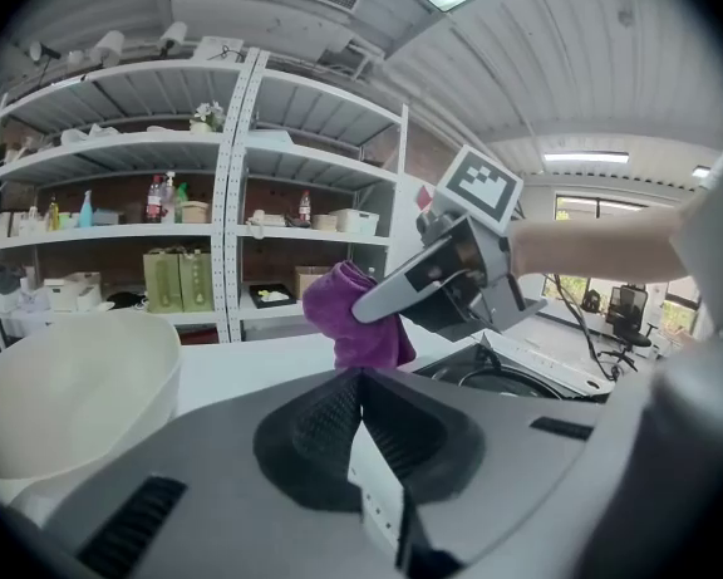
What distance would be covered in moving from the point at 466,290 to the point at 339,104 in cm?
137.1

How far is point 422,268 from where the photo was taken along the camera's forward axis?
14.7 cm

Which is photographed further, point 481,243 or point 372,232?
point 372,232

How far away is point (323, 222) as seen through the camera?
1.018m

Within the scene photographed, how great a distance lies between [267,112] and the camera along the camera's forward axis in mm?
927

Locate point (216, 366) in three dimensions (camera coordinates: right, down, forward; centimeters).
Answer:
(-24.4, 13.4, 26.5)

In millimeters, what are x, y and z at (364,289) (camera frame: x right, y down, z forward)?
(3, 0, 175)

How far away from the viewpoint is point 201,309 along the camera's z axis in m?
0.781

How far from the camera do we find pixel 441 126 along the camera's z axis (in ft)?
5.624

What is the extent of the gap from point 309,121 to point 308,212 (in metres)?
0.804

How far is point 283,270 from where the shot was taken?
60.98 inches

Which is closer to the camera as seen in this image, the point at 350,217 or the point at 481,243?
the point at 481,243

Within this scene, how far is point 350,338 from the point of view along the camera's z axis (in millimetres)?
183

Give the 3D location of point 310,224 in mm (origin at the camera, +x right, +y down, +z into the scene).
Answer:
(-291, -373, 1026)

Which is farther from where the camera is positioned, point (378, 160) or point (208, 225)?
point (378, 160)

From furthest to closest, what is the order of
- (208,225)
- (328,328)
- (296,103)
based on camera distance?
1. (296,103)
2. (208,225)
3. (328,328)

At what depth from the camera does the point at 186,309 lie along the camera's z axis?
73.5cm

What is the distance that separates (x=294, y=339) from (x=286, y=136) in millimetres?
960

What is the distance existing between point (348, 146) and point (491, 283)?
1.848m

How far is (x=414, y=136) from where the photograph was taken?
1882mm

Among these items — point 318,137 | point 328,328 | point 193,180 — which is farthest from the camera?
point 318,137

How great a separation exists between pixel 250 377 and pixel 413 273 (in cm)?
29.1

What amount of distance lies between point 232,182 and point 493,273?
0.998 meters
